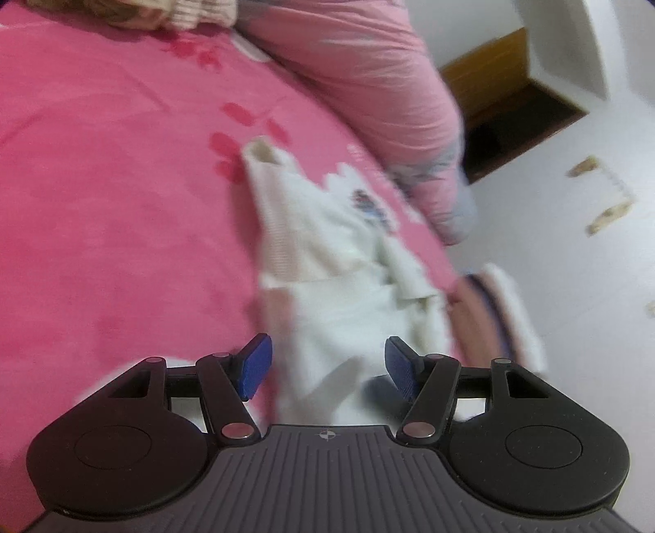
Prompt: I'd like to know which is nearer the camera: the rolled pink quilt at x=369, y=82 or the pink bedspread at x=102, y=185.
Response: The pink bedspread.

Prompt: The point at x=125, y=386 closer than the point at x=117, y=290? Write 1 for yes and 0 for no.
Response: 1

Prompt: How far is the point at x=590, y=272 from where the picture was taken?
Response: 117.2 cm.

